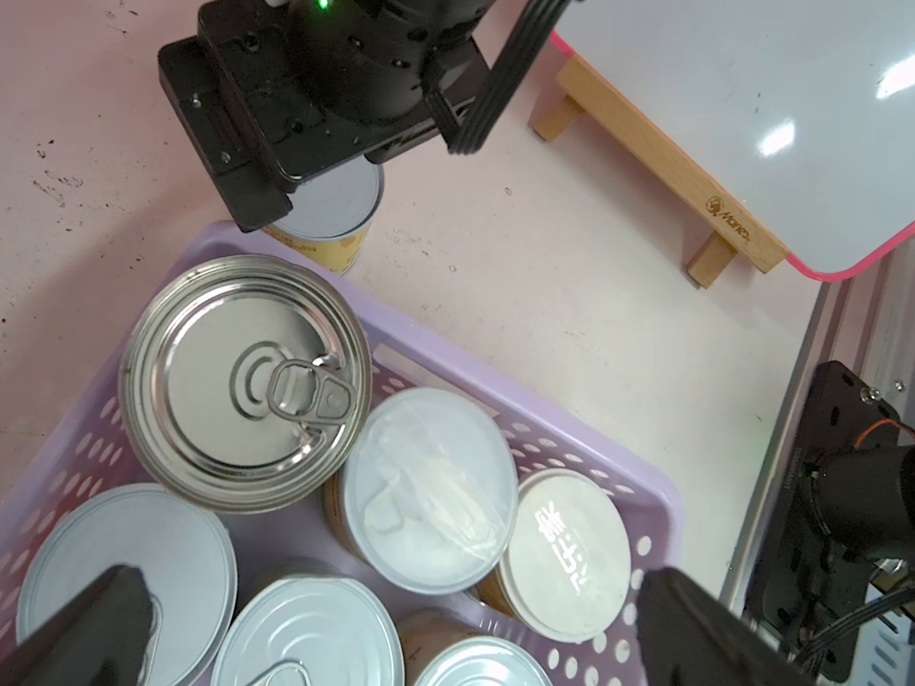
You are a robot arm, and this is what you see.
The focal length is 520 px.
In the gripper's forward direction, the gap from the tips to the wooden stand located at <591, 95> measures 313 millimeters.
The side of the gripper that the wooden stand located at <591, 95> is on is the right.
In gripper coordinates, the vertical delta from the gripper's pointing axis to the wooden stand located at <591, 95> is 47 millimeters up.
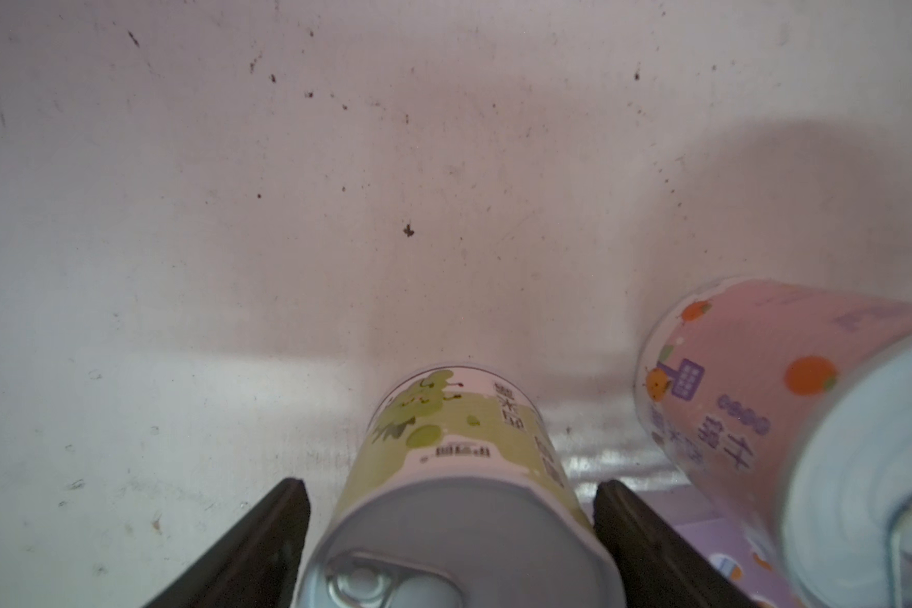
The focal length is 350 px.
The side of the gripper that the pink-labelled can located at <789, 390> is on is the right.
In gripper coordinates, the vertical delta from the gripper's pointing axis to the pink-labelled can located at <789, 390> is 37 millimeters up.
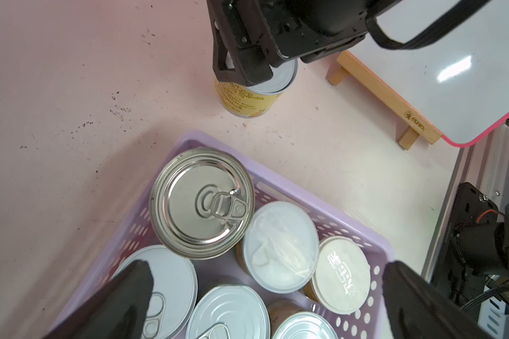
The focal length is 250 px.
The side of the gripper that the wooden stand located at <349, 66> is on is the right.
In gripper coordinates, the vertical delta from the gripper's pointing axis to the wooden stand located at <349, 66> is 6 millimeters up.
